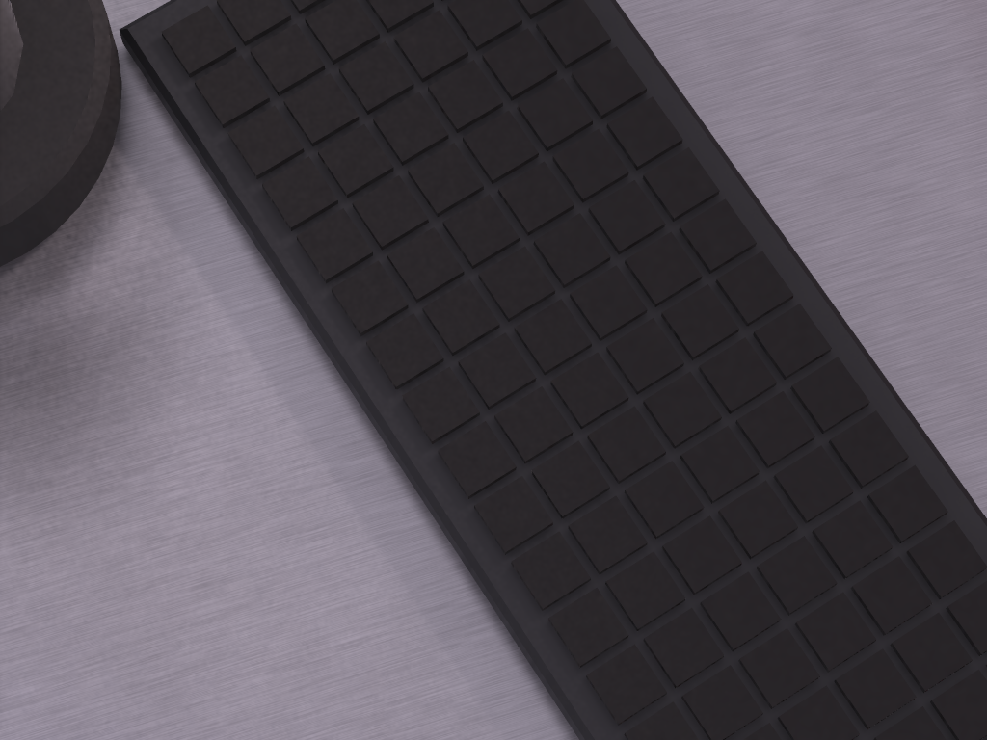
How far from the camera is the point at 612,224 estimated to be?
2.552 ft

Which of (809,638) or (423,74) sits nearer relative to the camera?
(809,638)

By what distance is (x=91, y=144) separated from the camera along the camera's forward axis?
772 millimetres

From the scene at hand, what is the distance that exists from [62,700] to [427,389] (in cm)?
13.4

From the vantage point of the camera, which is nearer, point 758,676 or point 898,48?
point 758,676

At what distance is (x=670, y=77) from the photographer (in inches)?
31.37

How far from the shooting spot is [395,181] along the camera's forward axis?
781mm

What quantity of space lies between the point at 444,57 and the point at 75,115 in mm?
110

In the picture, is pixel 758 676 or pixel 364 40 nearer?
pixel 758 676

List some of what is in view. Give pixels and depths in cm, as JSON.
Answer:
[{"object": "keyboard", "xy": [594, 362], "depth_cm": 76.5}]

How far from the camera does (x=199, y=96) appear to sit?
0.79 m

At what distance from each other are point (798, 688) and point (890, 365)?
10.5 centimetres

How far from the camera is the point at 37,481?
0.77 meters

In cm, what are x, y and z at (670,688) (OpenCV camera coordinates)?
(4.9, 8.8, 74.1)

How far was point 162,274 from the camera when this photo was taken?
789 millimetres

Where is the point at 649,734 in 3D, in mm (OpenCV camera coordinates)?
(42, 100, 734)

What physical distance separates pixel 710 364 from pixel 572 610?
0.269ft

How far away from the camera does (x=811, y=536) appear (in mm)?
754
